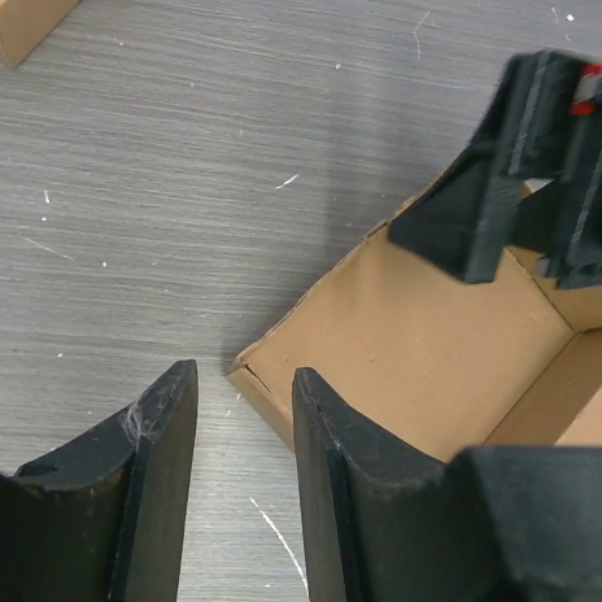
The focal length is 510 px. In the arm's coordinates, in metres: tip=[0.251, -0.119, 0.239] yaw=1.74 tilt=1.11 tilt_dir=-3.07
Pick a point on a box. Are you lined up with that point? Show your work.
Box: at (8, 27)
Where the gripper would land if lowered straight down: (182, 402)
Gap right in the picture ≈ -0.134 m
Gap up in the picture ≈ 0.254 m
Picture right, in the arm's axes = (cos(yaw), sin(yaw)) = (cos(1.74), sin(1.74)) = (-0.168, 0.986)
Picture up, in the arm's axes = (-sin(yaw), cos(yaw)) = (-0.986, -0.168)
Move = gap right × picture right + gap up × picture up = -0.134 × (-0.168, 0.986) + 0.254 × (-0.986, -0.168) = (-0.228, -0.175) m
Goal = tip + move = (0.251, -0.119) + (-0.228, -0.175) = (0.023, -0.294) m
Distance to move = √((-0.228)² + (-0.175)²) = 0.287 m
Lined up (within 0.02 m)? 0.287 ≥ 0.02, so no
